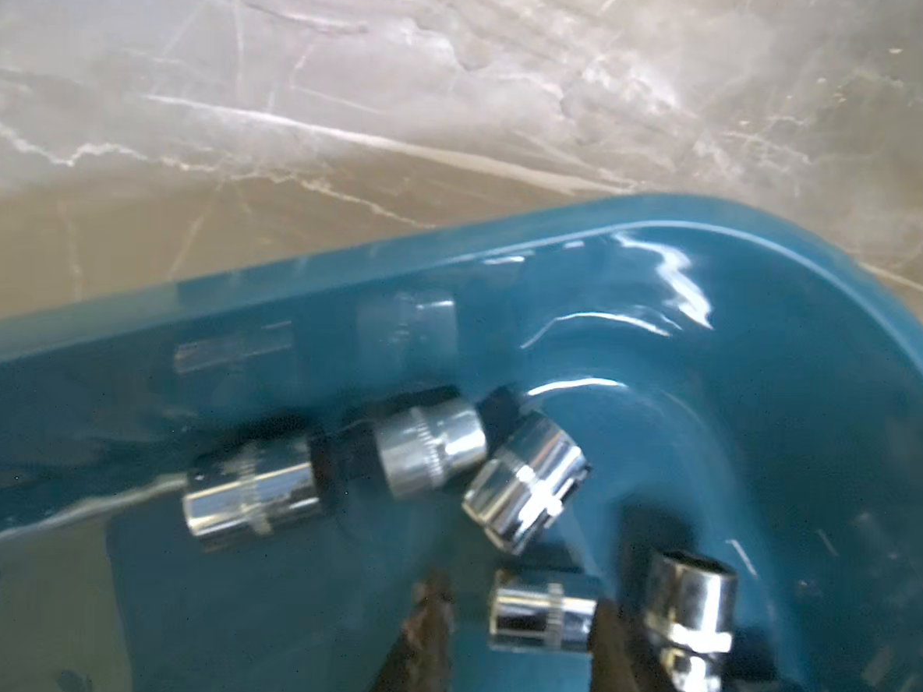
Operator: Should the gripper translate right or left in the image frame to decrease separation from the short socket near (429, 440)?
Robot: Left.
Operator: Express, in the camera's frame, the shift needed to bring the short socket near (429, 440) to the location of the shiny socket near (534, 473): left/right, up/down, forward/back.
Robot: Right by 2 cm, down by 1 cm, forward by 0 cm.
